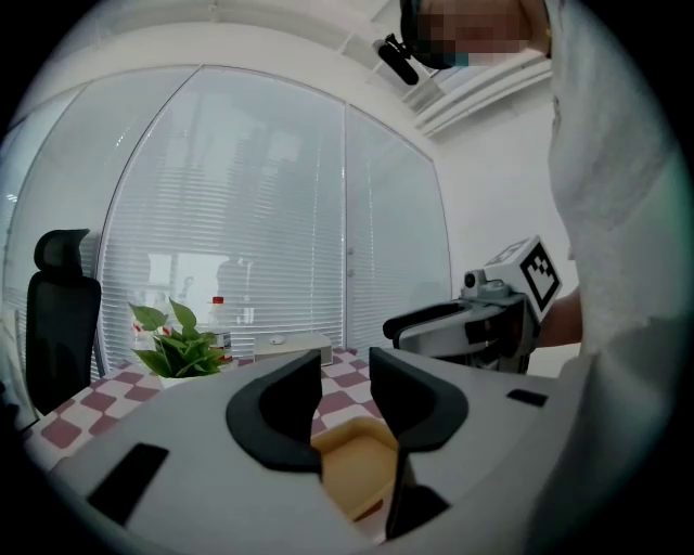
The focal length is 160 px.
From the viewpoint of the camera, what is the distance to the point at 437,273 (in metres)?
1.246

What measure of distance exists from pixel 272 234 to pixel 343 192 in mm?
455

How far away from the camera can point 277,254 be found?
0.644 metres

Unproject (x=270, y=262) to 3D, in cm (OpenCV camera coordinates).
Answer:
(-30.1, -4.9, 62.8)

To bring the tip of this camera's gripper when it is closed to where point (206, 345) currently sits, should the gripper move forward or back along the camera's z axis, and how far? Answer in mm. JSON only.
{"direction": "forward", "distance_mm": 143}

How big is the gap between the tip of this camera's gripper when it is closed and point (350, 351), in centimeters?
68.6

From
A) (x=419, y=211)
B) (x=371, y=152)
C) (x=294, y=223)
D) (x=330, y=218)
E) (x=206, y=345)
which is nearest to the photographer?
(x=206, y=345)

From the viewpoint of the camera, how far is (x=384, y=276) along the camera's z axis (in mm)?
933

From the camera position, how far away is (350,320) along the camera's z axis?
790mm

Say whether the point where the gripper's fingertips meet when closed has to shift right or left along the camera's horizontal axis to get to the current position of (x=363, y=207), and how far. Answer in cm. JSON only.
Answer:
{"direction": "right", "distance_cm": 10.0}

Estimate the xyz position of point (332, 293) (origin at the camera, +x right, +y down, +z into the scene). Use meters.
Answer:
(-0.059, 0.086, 0.757)

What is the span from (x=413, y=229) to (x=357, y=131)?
820mm

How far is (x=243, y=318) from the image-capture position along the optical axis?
0.555 m

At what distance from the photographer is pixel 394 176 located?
108.4 cm

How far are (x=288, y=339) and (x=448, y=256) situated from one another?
4.868 feet

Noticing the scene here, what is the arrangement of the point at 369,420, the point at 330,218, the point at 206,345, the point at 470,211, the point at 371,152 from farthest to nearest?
the point at 470,211
the point at 371,152
the point at 330,218
the point at 206,345
the point at 369,420

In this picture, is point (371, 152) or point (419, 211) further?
point (419, 211)

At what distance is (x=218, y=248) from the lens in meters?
0.527

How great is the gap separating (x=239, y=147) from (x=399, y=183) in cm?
105.1

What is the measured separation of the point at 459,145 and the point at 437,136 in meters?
0.344

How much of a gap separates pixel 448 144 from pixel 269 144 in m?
2.073

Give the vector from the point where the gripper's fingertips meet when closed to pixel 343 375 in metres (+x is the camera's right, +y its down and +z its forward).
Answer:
(-0.013, 0.240, 0.323)

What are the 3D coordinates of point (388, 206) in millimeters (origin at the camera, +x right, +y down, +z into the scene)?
(287, -451, 1015)

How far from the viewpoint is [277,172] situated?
0.660m

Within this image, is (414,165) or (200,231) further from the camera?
(414,165)

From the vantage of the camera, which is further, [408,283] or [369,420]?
[408,283]

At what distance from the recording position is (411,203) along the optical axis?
3.776 ft
